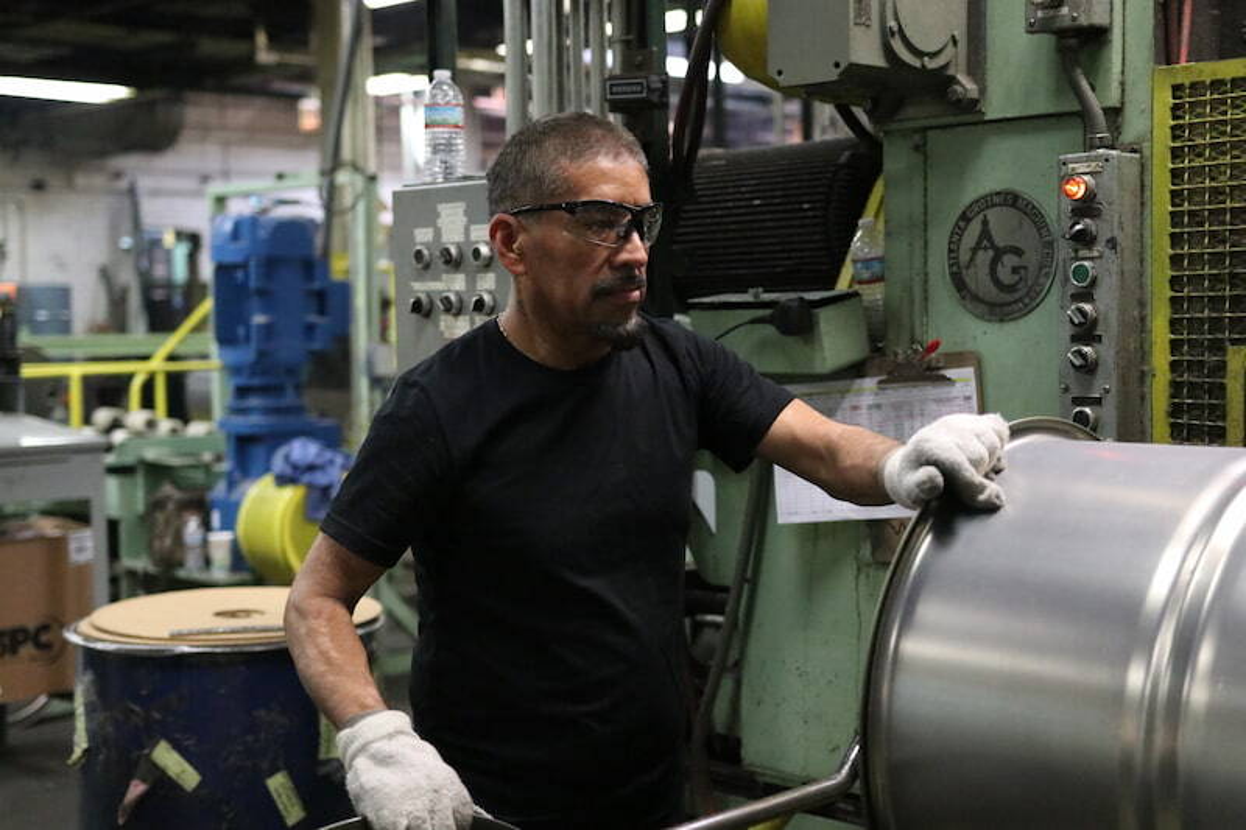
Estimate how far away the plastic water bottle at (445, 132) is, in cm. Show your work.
Endpoints: (445, 69), (445, 182)
Physical size ≈ 25.8 cm
Apparent size = 182 - 69 = 113 px
Focal length ≈ 1470 px
Depth = focal length * physical size / apparent size = 1470 * 25.8 / 113 = 335.6 cm
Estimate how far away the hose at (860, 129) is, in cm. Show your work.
Endpoints: (836, 104), (881, 154)
Physical size ≈ 14.7 cm
Apparent size = sqrt((881 - 836)^2 + (154 - 104)^2) = 67 px
Depth = focal length * physical size / apparent size = 1470 * 14.7 / 67 = 322.5 cm
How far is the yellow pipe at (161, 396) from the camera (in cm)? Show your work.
Endpoints: (160, 370), (161, 417)
Physical size ≈ 23.5 cm
Apparent size = sqrt((161 - 160)^2 + (417 - 370)^2) = 47 px
Depth = focal length * physical size / apparent size = 1470 * 23.5 / 47 = 735.0 cm
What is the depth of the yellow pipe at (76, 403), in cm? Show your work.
Endpoints: (75, 371), (76, 427)
Physical size ≈ 27.5 cm
Apparent size = sqrt((76 - 75)^2 + (427 - 371)^2) = 56 px
Depth = focal length * physical size / apparent size = 1470 * 27.5 / 56 = 721.9 cm
